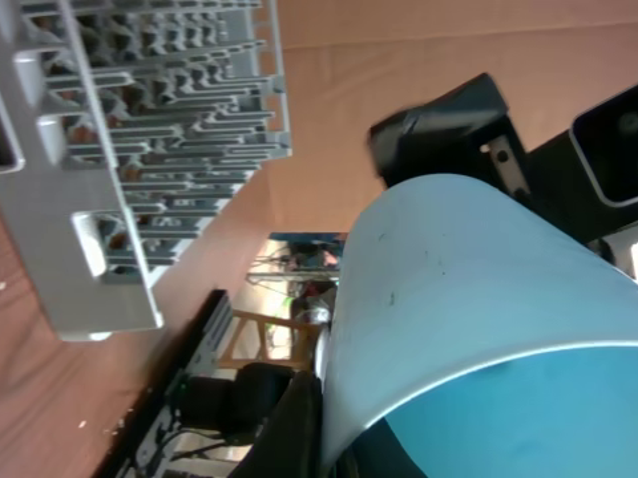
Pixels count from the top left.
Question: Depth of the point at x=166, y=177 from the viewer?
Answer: 46.9 centimetres

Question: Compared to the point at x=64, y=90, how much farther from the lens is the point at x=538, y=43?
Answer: 47.7 centimetres

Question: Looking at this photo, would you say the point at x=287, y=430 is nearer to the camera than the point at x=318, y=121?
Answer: yes

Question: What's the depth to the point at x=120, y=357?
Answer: 46.2 centimetres

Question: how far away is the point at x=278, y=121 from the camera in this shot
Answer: 76.5 centimetres

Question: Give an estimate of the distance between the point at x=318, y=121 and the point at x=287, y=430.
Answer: 87.3 centimetres

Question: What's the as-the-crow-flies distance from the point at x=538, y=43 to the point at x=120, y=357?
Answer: 82.8 centimetres

